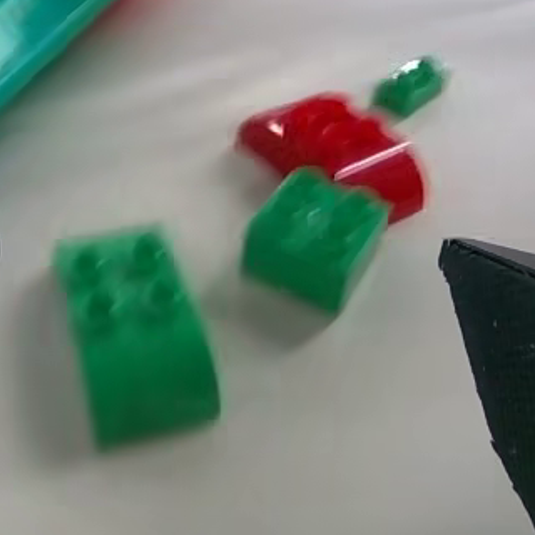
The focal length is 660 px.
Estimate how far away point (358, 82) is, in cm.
27.9
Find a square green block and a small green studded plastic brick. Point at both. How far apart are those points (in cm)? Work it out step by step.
Square green block: at (413, 86), depth ~ 26.2 cm
Small green studded plastic brick: at (134, 320), depth ~ 16.1 cm
Difference in the image plane ~ 13.0 cm
Depth difference = 26.2 - 16.1 = 10.1 cm
Total distance = sqrt(difference in the image plane**2 + depth difference**2) = sqrt(13.0**2 + 10.1**2) = 16.5 cm
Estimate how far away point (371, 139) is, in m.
0.22
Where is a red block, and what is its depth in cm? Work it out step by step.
Position in the image: (320, 132)
Opposite edges: (261, 112), (423, 183)
Apparent size = sqrt((423 - 261)**2 + (183 - 112)**2) = 177 px
Real size ~ 6.1 cm
Depth = focal length * real size / apparent size = 660 * 6.1 / 177 = 22.7 cm
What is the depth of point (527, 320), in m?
0.08
